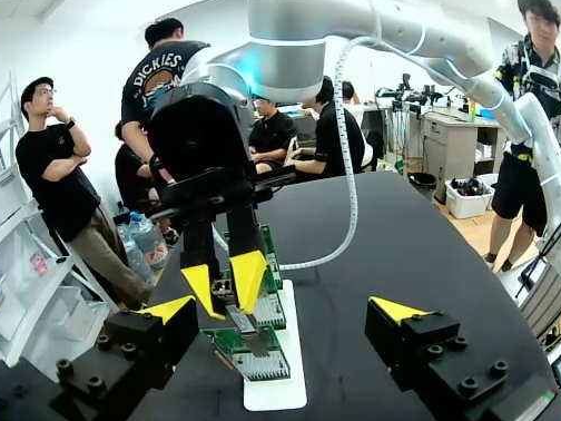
1. What's the range from the camera to the boards at (246, 348), in cm?
19.0cm
2. Work out how far the point at (134, 261) is from the camera's viewpoint. Report lengths in cm.
138.9cm
3. what depth is the point at (431, 147) at
Report lengths in cm.
172.1cm
4. dist the boards at (246, 348) to the point at (181, 403), in cm?
18.0cm
